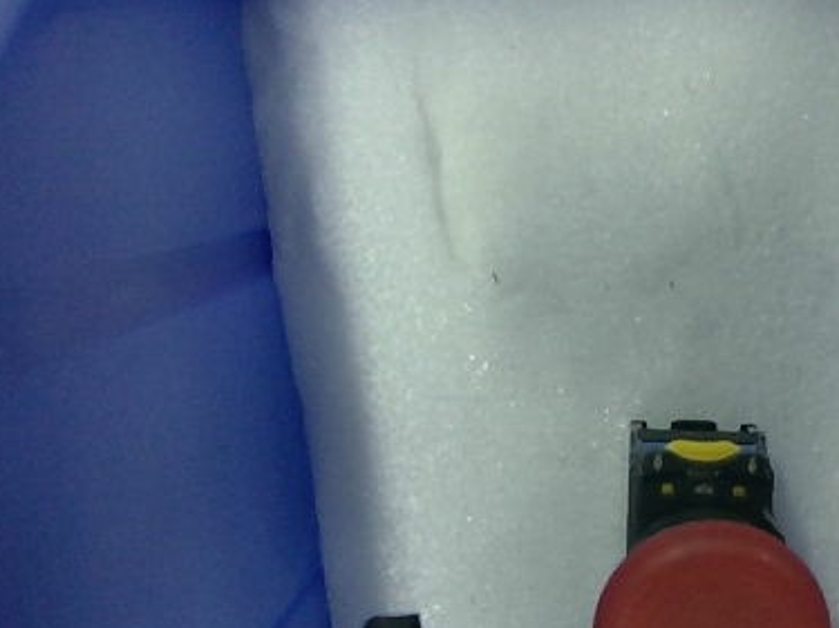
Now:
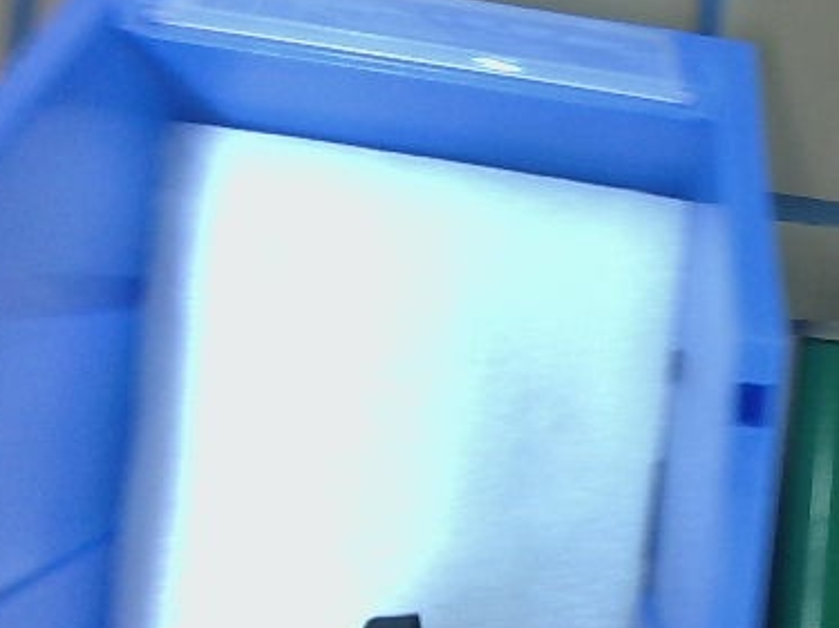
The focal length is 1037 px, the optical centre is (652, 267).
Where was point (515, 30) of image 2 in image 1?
out of view
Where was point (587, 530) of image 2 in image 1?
out of view
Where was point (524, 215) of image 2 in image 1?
[770, 13]
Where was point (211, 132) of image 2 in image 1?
out of view
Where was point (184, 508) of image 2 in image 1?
[408, 517]
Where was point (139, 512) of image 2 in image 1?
[352, 535]
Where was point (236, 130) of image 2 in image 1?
out of view
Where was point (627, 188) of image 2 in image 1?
out of view
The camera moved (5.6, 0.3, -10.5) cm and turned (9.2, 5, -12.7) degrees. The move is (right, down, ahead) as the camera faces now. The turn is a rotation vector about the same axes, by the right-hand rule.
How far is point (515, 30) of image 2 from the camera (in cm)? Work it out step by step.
In image 1: out of view, so can't triangulate
Depth ≈ 31.9 cm
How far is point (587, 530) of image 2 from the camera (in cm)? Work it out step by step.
In image 1: out of view, so can't triangulate
Depth ≈ 34.2 cm
